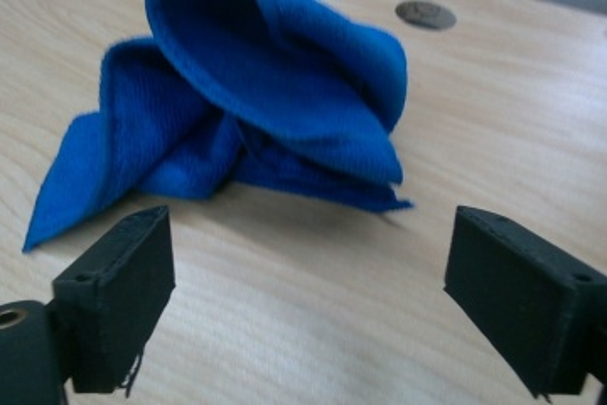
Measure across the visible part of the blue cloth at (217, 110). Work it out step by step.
True size ≈ 16.5 cm
Edges: (70, 127), (405, 90)
Size in the image = √((405 - 70)² + (127 - 90)²) = 337 px
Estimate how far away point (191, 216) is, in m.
0.172
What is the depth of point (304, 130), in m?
0.133
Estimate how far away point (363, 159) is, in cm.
13.6
